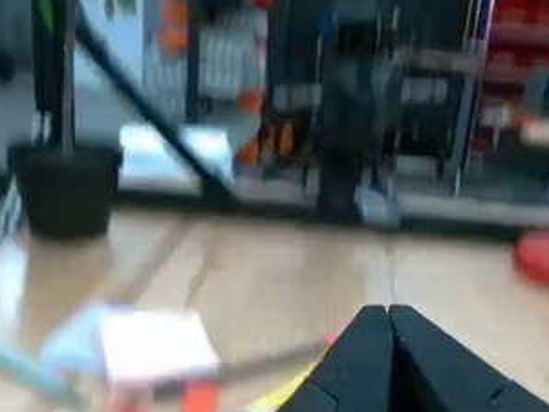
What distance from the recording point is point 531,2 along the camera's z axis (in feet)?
13.84

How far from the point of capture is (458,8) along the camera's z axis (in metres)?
4.36

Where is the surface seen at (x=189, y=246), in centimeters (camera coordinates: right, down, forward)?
(-9.3, 4.5, 67.2)

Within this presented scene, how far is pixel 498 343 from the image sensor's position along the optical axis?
0.50 metres

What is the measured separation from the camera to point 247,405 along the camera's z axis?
1.297 feet

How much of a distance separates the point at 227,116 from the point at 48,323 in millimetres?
2664

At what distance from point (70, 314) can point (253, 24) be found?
8.713ft

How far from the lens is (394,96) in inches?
22.04

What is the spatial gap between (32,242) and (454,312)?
1.462 ft

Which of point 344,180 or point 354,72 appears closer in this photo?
point 354,72

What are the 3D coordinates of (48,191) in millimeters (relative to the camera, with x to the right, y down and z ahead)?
(-227, -14, 622)

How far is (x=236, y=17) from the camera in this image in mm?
2953

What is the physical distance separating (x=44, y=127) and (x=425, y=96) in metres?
0.45

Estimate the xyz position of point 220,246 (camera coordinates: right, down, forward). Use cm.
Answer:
(-5.9, 4.6, 67.9)

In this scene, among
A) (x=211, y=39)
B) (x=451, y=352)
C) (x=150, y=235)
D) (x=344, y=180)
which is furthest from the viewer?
(x=211, y=39)

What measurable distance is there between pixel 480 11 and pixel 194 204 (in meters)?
4.13

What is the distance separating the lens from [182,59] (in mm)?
2779

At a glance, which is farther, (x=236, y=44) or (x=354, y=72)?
(x=236, y=44)

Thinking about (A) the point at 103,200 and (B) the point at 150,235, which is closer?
(A) the point at 103,200

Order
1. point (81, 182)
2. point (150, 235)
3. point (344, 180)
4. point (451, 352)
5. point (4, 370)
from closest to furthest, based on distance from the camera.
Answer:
point (451, 352) → point (4, 370) → point (81, 182) → point (150, 235) → point (344, 180)

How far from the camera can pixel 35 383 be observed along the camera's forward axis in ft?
1.34

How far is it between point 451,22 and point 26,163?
428.2cm

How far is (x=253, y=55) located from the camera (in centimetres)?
292.7
